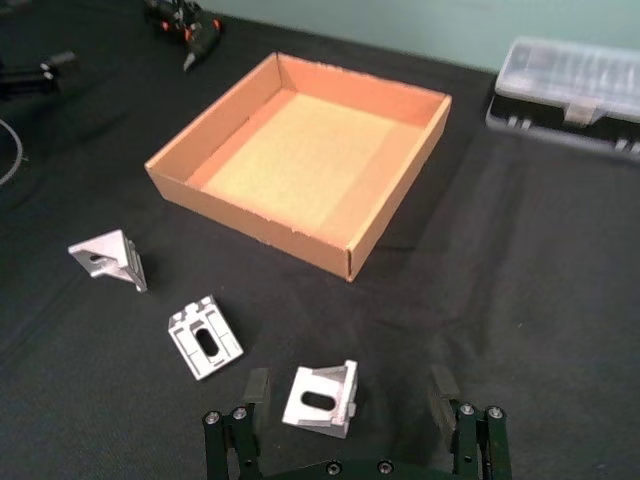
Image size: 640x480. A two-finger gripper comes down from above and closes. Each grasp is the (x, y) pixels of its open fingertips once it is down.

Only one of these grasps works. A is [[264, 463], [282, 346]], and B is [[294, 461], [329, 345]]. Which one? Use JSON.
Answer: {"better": "B", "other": "misses"}

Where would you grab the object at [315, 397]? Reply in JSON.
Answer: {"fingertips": [[331, 468], [339, 347]]}

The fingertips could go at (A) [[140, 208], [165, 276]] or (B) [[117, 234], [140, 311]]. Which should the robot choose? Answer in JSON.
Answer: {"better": "B", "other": "slips"}

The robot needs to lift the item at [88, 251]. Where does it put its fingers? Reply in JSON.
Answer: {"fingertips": [[99, 286], [154, 245]]}

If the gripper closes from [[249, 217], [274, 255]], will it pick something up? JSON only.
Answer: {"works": false, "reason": "slips"}

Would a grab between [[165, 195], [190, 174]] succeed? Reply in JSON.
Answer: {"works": false, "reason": "off_balance"}

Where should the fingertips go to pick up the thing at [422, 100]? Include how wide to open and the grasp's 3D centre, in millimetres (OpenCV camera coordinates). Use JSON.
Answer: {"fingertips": [[381, 173], [433, 191]], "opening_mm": 49, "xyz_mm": [77, -51, 345]}

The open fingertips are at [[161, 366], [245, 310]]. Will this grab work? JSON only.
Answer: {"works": true}

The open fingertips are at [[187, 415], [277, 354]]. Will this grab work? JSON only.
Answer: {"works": false, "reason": "misses"}

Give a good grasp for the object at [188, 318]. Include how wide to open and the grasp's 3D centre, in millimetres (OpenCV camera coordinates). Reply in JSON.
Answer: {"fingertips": [[170, 366], [245, 322]], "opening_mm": 56, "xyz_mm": [-75, 70, 269]}

